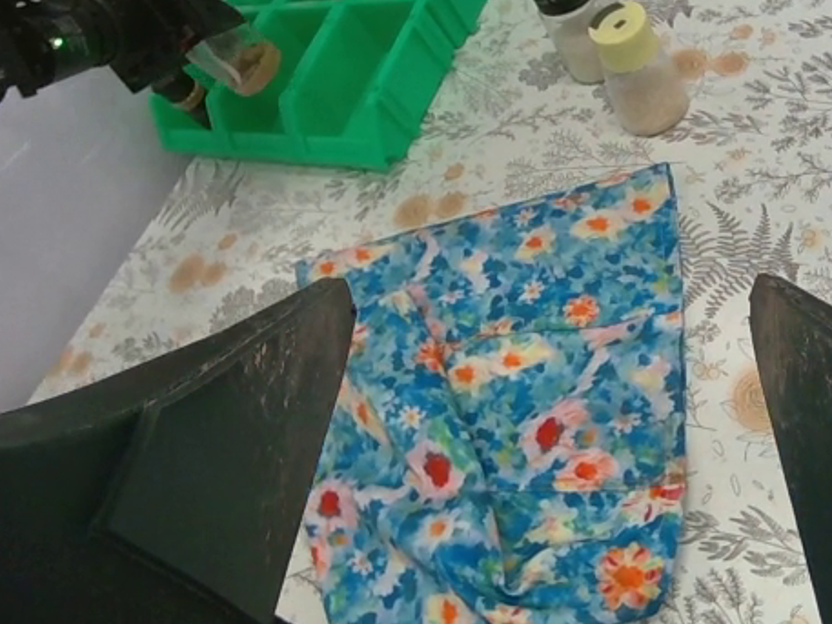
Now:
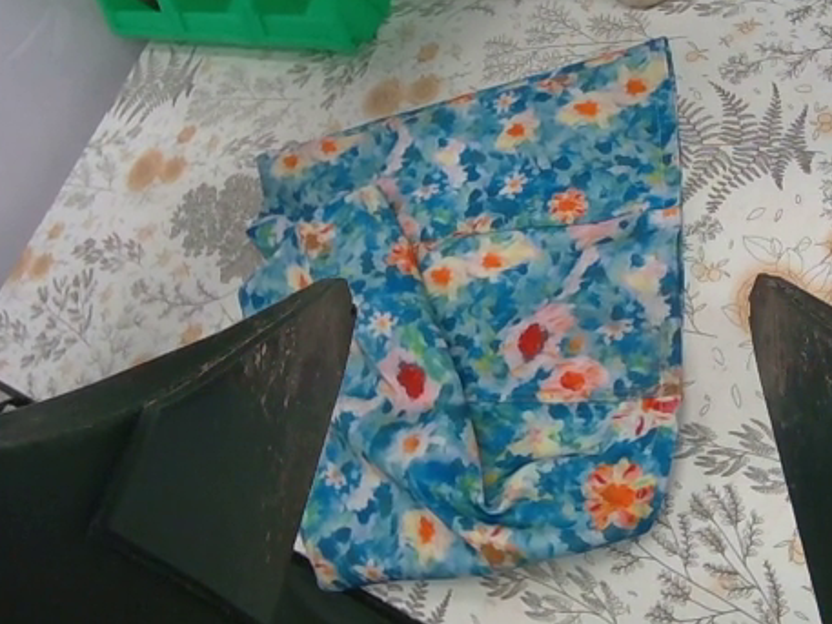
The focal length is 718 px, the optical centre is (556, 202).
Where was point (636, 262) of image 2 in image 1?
[643, 362]
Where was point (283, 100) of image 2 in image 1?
[319, 212]
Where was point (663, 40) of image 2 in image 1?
[665, 165]
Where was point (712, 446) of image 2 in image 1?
[714, 532]
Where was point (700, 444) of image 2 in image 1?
[703, 530]
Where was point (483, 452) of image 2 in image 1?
[502, 539]
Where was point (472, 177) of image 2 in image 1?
[494, 284]
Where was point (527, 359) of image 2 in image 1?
[544, 450]
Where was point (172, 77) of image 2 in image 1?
[215, 189]
